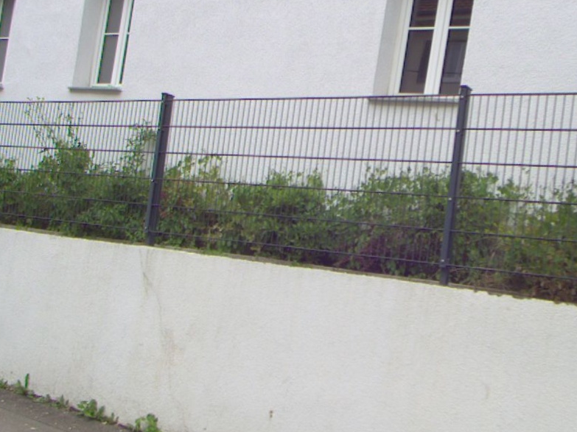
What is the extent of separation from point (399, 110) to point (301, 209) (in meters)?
1.14

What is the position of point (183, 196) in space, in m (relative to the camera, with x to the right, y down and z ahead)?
(-0.93, -0.16, 6.62)

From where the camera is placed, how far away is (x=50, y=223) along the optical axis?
776cm

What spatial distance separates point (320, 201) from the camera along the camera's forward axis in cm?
592

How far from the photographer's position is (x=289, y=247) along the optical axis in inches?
196

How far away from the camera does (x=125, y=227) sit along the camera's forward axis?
6774mm

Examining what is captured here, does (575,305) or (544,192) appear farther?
(544,192)

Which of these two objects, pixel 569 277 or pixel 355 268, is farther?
pixel 355 268

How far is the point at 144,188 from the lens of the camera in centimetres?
693

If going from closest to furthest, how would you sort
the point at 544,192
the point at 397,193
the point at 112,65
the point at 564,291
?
the point at 564,291 → the point at 544,192 → the point at 397,193 → the point at 112,65

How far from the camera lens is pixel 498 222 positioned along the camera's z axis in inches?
200

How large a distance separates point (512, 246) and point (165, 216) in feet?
10.8

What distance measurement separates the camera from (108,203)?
7.15m

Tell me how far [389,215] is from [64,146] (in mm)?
3556

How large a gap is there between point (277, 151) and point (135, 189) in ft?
4.66

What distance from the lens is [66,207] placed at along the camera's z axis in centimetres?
702

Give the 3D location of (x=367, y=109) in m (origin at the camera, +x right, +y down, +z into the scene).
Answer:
(0.67, -0.86, 6.16)

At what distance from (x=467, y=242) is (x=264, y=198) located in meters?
1.78

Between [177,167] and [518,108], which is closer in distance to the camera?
[518,108]

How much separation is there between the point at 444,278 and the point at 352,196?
1275 mm

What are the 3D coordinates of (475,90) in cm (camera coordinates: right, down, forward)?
(113, -73, 437)

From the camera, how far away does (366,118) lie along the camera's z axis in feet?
20.2

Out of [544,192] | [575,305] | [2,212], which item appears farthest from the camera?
[2,212]
